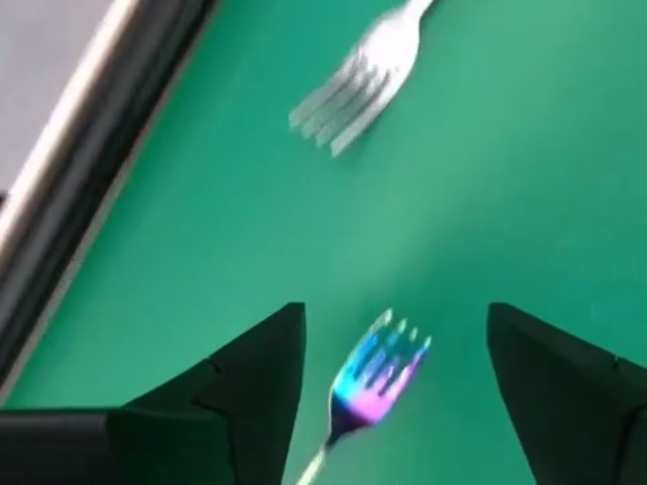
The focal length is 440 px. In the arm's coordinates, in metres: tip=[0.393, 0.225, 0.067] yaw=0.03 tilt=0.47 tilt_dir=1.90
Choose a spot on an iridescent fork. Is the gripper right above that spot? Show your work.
Iridescent fork: at (374, 373)
Going straight down, the gripper lands at: (408, 311)
Offset right in the picture ≈ -0.014 m
Offset up in the picture ≈ -0.024 m
Picture right, in the arm's axes = (cos(yaw), sin(yaw)) = (cos(0.03), sin(0.03)) = (1.000, 0.030)
Picture up, in the arm's axes = (-sin(yaw), cos(yaw)) = (-0.030, 1.000)
Move = offset right × picture right + offset up × picture up = -0.014 × (1.000, 0.030) + (-0.024) × (-0.030, 1.000) = (-0.013, -0.024) m
New position = tip + move = (0.393, 0.225) + (-0.013, -0.024) = (0.380, 0.201) m
Distance to move = √((-0.013)² + (-0.024)²) = 0.027 m
Lined up (within 0.02 m)? 0.027 ≥ 0.02, so no
